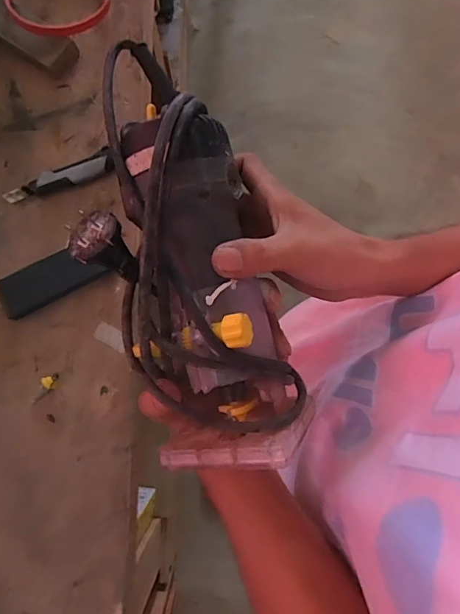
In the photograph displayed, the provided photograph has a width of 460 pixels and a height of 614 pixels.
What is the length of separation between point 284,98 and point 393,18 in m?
0.522

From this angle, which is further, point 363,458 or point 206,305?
point 363,458

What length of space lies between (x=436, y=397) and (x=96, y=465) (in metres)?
0.445

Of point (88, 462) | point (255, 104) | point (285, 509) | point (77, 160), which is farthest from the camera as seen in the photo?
point (255, 104)

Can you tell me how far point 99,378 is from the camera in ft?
1.931

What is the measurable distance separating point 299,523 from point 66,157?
22.57 inches

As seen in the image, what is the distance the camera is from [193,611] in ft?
4.174

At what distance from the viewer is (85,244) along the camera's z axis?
0.253 meters

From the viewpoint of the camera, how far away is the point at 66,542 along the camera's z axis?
557 mm

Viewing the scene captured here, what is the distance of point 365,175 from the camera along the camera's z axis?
1472mm

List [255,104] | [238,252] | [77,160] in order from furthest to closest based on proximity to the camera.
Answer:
1. [255,104]
2. [77,160]
3. [238,252]

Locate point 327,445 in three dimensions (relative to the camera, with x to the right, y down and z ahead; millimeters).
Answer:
(82, 116, 384)

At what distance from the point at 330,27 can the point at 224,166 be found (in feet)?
5.485

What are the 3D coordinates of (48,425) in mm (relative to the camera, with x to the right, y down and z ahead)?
(-239, 153, 576)

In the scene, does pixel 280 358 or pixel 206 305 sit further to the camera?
pixel 280 358

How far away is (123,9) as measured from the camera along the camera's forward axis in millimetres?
664

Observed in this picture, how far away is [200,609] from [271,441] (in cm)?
127.9

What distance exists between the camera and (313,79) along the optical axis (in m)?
1.550

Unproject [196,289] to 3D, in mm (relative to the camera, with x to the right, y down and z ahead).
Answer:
(-21, -11, 266)

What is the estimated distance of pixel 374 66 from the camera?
1566 mm

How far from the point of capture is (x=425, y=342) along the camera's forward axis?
30.0cm

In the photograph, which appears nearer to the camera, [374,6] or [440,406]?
[440,406]

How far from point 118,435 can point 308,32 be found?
160.8cm
